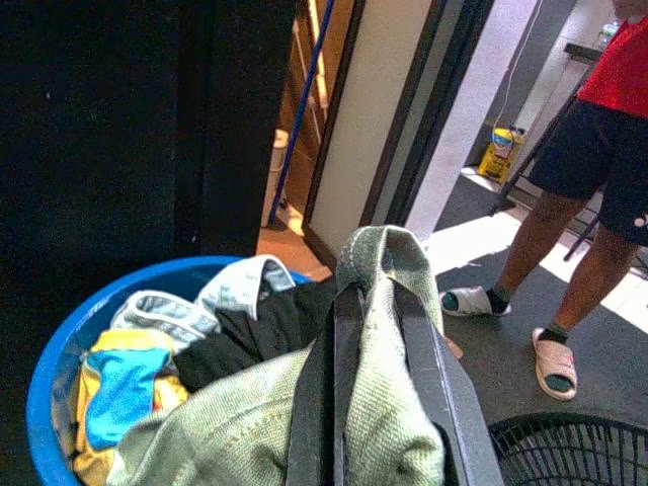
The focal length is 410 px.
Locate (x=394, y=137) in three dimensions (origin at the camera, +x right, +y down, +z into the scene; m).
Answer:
(0.191, -0.274, 1.081)

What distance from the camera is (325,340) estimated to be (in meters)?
0.086

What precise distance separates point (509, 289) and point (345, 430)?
4.490ft

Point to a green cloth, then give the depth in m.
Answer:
(383, 405), 0.065 m

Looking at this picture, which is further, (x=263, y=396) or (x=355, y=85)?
(x=355, y=85)

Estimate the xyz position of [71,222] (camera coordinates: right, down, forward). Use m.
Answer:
(-0.240, -0.018, 0.390)

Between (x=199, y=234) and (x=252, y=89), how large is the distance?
186mm

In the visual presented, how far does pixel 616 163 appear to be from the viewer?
3.187ft

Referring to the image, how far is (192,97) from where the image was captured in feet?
1.322

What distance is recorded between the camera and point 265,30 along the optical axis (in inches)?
16.35

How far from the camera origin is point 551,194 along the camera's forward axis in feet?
3.601

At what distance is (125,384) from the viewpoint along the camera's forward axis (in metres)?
0.353

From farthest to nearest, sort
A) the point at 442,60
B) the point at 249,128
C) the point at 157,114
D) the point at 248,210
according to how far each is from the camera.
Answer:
1. the point at 442,60
2. the point at 248,210
3. the point at 249,128
4. the point at 157,114

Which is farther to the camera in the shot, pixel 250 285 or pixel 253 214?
pixel 253 214

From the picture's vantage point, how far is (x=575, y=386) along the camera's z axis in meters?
1.141

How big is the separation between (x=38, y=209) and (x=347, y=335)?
0.384 m

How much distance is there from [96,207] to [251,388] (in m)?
0.381

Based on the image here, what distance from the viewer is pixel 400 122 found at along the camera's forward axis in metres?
1.061
